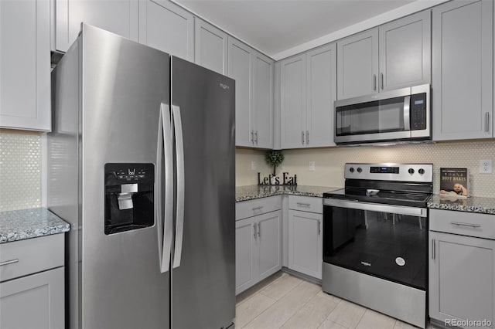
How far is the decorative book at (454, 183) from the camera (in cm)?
210.4
